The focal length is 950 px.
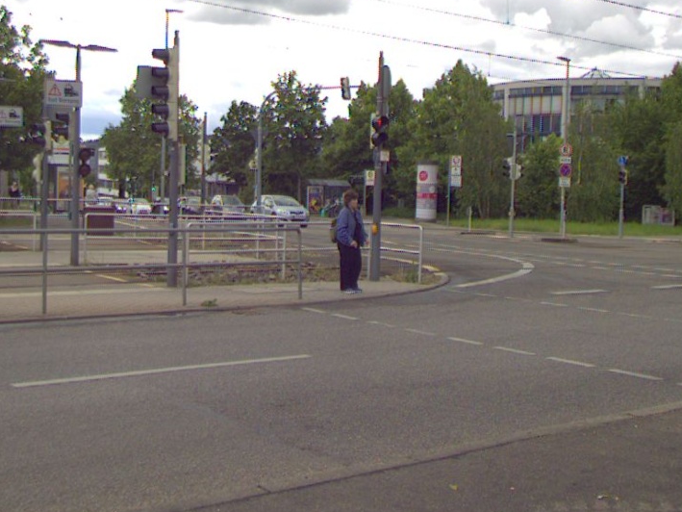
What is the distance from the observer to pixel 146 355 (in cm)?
830

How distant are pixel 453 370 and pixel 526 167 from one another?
6548cm

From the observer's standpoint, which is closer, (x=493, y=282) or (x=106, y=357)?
(x=106, y=357)

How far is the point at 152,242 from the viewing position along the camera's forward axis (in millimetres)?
23172

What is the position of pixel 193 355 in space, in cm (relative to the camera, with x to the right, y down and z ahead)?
(-130, 84, 828)

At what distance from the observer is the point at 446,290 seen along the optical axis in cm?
1515

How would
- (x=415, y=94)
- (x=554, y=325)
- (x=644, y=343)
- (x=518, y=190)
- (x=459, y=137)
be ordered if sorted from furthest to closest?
(x=415, y=94), (x=518, y=190), (x=459, y=137), (x=554, y=325), (x=644, y=343)

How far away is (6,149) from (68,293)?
67.5 feet

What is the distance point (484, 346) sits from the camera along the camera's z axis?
9621 millimetres

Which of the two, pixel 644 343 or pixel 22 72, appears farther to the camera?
pixel 22 72

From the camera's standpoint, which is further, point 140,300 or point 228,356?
point 140,300

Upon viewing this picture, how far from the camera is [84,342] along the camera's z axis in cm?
896

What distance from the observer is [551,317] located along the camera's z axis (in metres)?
12.1

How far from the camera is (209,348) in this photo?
29.1ft

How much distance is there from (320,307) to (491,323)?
2170mm

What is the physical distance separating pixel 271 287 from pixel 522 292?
3947 millimetres

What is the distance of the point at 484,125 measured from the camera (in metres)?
62.5

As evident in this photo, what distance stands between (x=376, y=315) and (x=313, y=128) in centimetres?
6772

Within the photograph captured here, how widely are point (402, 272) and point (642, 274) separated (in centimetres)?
506

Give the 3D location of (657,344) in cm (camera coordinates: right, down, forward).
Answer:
(320, 85, 1027)

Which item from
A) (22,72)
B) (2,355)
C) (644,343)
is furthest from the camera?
(22,72)

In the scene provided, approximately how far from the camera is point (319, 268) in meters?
17.4

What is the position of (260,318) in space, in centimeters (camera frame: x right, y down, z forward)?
(-97, 69, 1109)
